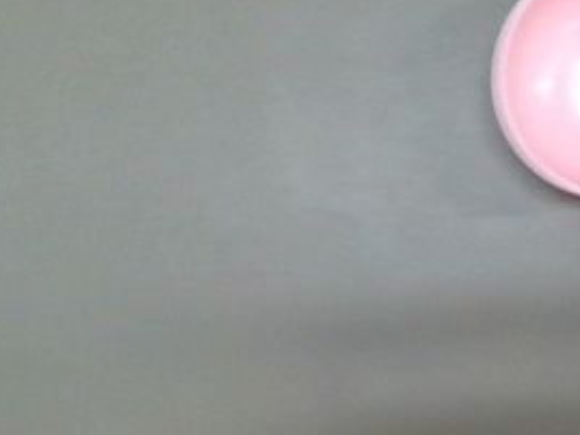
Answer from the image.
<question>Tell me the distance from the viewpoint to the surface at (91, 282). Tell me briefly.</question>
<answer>Roughly 0.574 m from the viewpoint.</answer>
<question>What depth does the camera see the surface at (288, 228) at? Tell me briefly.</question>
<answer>Maybe 0.546 m.</answer>
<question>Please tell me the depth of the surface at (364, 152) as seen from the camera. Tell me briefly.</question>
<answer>I'd say 0.536 m.</answer>
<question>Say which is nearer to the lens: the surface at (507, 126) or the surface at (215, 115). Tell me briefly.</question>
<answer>The nearer one is the surface at (507, 126).</answer>
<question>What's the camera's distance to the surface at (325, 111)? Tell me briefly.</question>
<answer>It's 0.541 m away.</answer>
